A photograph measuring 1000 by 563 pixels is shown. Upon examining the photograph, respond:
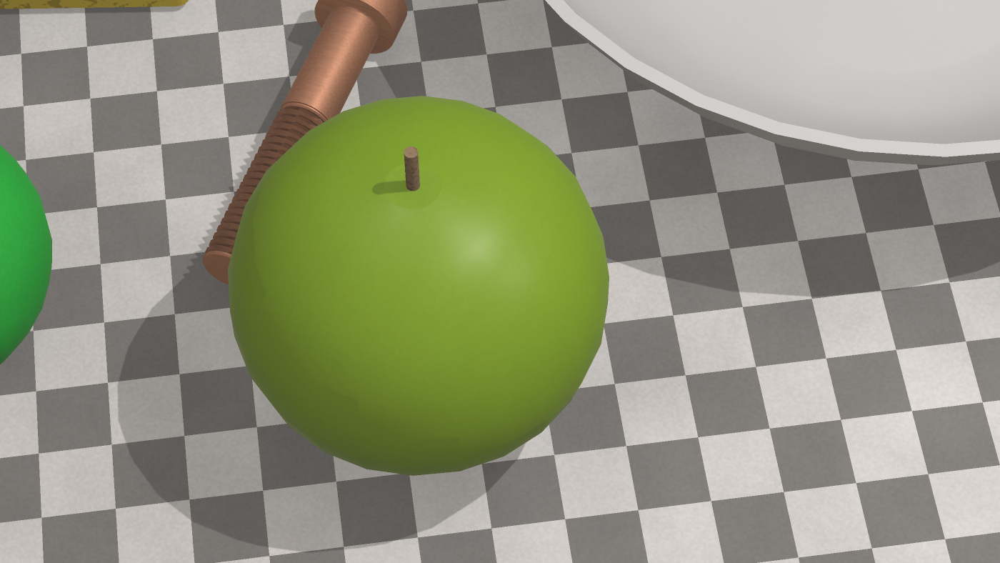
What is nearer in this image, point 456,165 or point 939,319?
point 456,165

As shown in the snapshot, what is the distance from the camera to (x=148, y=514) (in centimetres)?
50.0

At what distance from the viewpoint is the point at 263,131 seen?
1.806ft

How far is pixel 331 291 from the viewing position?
1.498 ft

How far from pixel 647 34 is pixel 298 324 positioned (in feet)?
0.405

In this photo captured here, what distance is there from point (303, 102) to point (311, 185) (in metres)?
0.073

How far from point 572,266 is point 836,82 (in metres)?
0.110

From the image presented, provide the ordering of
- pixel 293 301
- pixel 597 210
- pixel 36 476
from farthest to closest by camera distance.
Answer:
pixel 597 210
pixel 36 476
pixel 293 301

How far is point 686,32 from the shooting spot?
55.5 cm

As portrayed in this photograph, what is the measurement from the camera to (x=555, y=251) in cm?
46.5

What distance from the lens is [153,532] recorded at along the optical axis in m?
0.498

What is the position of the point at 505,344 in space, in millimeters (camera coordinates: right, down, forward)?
(1, 11, 459)

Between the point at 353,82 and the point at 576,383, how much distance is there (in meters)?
0.101

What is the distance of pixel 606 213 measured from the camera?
0.538 m

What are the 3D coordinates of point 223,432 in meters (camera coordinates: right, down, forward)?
(-0.055, 0.030, 0.510)

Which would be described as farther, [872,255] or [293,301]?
[872,255]

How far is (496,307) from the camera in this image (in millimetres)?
457

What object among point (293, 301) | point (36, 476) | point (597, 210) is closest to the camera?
point (293, 301)

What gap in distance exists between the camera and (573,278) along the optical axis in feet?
1.535

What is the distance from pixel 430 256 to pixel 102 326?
0.098 meters

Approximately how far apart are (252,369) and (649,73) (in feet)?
0.317

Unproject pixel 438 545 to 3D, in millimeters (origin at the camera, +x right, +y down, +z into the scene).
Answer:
(-12, 51, 496)
